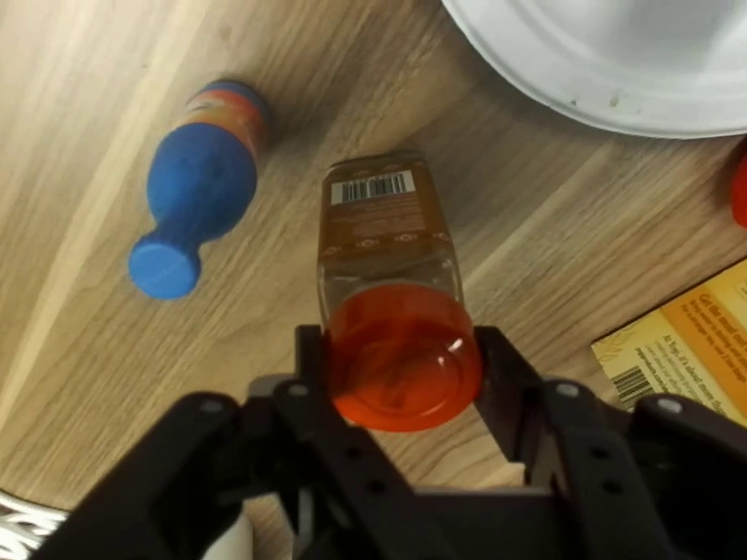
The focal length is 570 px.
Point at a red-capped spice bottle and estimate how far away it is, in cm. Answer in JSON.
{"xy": [405, 364], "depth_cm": 15.1}
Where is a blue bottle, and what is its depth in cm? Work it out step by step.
Location: (204, 166)
Edges: (149, 174), (247, 207)
Size in pixels = √((247 − 149)² + (207 − 174)²) = 103 px
Physical size ≈ 3.0 cm
Depth = focal length × physical size ÷ size in pixels = 570 × 3.0 ÷ 103 = 16.6 cm
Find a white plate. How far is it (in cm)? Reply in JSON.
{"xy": [664, 68], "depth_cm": 19.3}
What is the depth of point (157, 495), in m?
0.091
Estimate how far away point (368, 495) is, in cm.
8.5
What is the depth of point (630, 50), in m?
0.191
